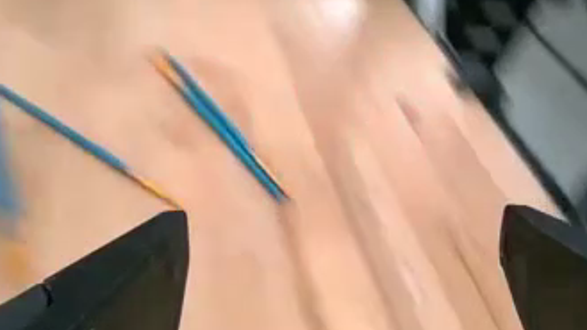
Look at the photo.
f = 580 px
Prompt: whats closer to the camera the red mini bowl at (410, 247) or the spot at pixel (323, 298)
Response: I'd need a view that shows the red mini bowl, and this one doesn't.

